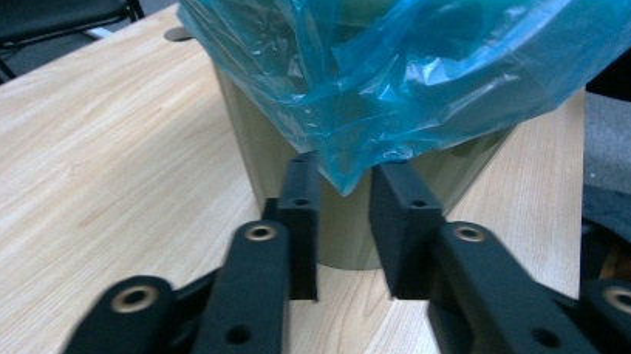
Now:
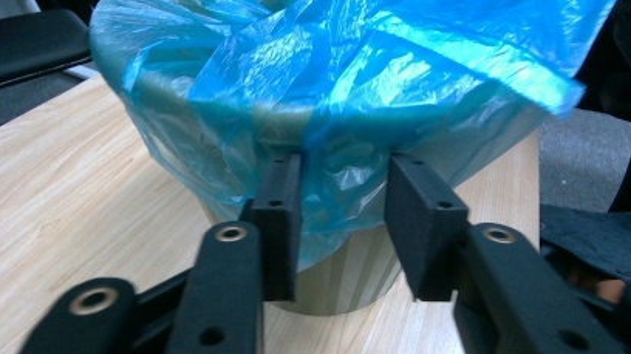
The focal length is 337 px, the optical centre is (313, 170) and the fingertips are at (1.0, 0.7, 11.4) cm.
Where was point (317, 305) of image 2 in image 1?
[348, 255]
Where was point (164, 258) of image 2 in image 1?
[192, 204]
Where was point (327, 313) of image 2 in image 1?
[356, 267]
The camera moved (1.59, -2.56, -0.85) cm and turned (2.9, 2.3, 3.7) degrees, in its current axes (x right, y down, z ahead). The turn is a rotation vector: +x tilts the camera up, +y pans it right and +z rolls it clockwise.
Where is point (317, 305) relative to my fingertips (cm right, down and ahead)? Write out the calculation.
In image 1: (348, 255)
Lens distortion: small
Without the rotation = (348, 255) rotated by (-2.9, -2.3, -3.7) degrees = (341, 271)
Shift in y = 271 − 305 = -34 px
Pixels from centre = 271 − 170 = 101 px
Depth = (focal length × move down − pixels from centre × move ahead) / shift = (337 × (-2.56) − 101 × (-0.85)) / (-34) = (-862.72 − (-85.85)) / (-34) = -776.87 / (-34) = 22.8 cm
Right of the camera = (x − centre x) × depth / focal length = (317 − 313) × 22.8 / 337 = 0.3 cm
Down from the camera = (y − centre y) × depth / focal length = (305 − 170) × 22.8 / 337 = 9.1 cm
Offset = (right, down, depth) − fingertips = (0.3, 9.1, 22.8) − (1.0, 0.7, 11.4) = (-0.7, 8.4, 11.4) cm
Between the fingers? no
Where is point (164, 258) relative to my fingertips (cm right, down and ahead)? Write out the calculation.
In image 1: (192, 204)
Lens distortion: small
Without the rotation = (192, 204) rotated by (-2.9, -2.3, -3.7) degrees = (179, 230)
Shift in y = 230 − 258 = -28 px
Pixels from centre = 230 − 170 = 60 px
Depth = (focal length × move down − pixels from centre × move ahead) / shift = (337 × (-2.56) − 60 × (-0.85)) / (-28) = (-862.72 − (-51)) / (-28) = -811.72 / (-28) = 29.0 cm
Right of the camera = (x − centre x) × depth / focal length = (164 − 313) × 29.0 / 337 = -12.8 cm
Down from the camera = (y − centre y) × depth / focal length = (258 − 170) × 29.0 / 337 = 7.6 cm
Offset = (right, down, depth) − fingertips = (-12.8, 7.6, 29.0) − (1.0, 0.7, 11.4) = (-13.8, 6.9, 17.6) cm
Between the fingers? no
